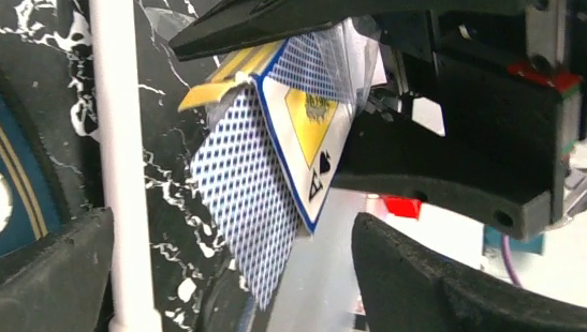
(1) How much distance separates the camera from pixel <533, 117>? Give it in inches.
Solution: 6.1
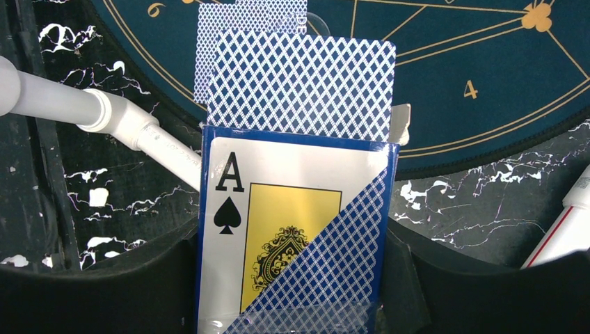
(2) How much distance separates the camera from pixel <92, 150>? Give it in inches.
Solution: 11.2
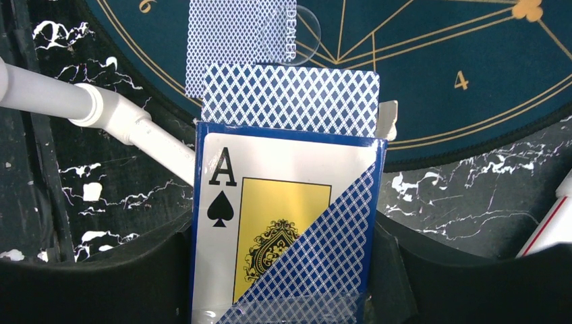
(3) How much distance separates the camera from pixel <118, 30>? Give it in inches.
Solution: 10.5
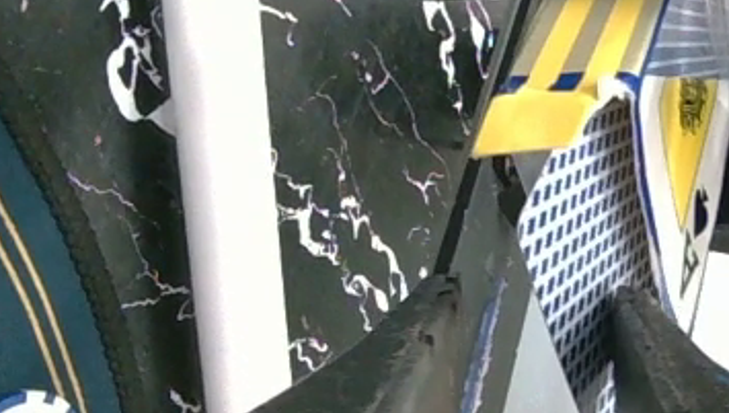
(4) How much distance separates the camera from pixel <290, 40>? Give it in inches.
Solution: 12.7
